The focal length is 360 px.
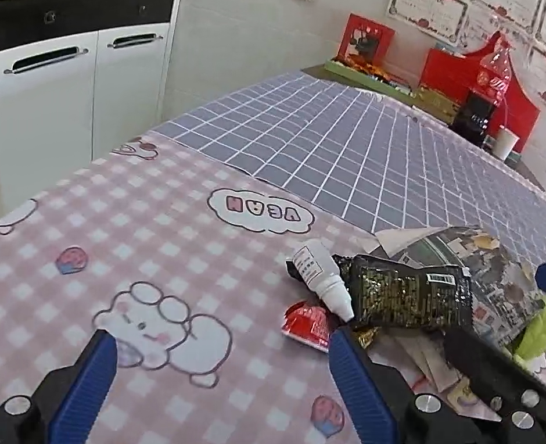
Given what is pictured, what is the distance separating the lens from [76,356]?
0.164m

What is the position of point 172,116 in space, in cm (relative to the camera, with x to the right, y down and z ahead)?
(-46.0, -50.2, 159.6)

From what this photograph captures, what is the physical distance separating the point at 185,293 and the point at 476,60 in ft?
3.583

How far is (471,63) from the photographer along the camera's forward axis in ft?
2.950

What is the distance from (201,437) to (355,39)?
126.0 cm

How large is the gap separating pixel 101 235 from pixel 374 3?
129.4 centimetres

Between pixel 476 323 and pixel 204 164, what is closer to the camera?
pixel 476 323

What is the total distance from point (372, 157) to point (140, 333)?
1.407 feet

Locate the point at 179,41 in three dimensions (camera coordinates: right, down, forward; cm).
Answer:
(-38.7, -80.6, 141.2)

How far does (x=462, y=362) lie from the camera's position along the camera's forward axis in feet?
0.404

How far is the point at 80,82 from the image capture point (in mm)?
1024

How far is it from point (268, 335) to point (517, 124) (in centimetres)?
116.7

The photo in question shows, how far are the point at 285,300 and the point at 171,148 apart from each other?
212mm

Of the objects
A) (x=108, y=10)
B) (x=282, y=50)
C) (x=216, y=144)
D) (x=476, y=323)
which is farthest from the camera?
(x=282, y=50)

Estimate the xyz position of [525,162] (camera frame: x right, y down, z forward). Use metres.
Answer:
(1.029, -0.248, 1.168)

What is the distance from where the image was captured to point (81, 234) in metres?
0.234

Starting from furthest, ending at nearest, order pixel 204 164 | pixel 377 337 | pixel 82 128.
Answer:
pixel 82 128 → pixel 204 164 → pixel 377 337

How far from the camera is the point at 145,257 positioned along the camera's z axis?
0.238m

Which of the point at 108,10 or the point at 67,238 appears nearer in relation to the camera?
the point at 67,238

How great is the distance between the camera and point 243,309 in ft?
0.753

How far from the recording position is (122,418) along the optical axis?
148mm

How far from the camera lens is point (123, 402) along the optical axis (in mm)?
154

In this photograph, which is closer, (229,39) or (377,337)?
(377,337)
